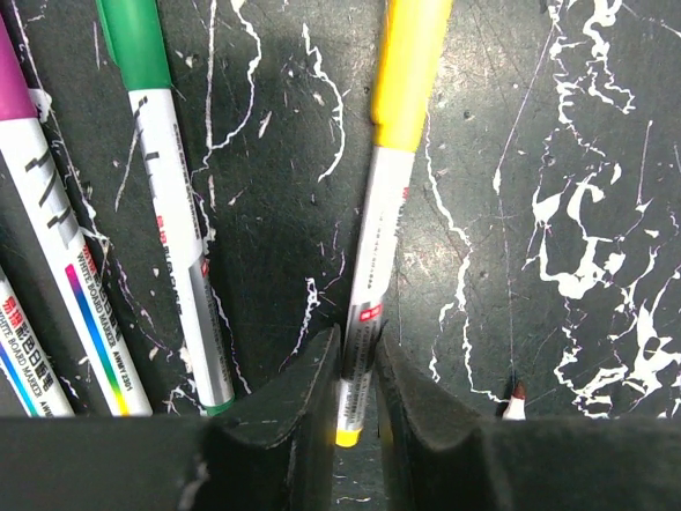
Q1. Someone who gets it wrong says the white pen at (x=24, y=147) is on which side of the gripper in the camera view, right or left?
A1. Right.

Q2. Turning the camera which way, left or right, would succeed in moving the white pen at (x=24, y=147) toward the centre of the frame?
A2. Left.

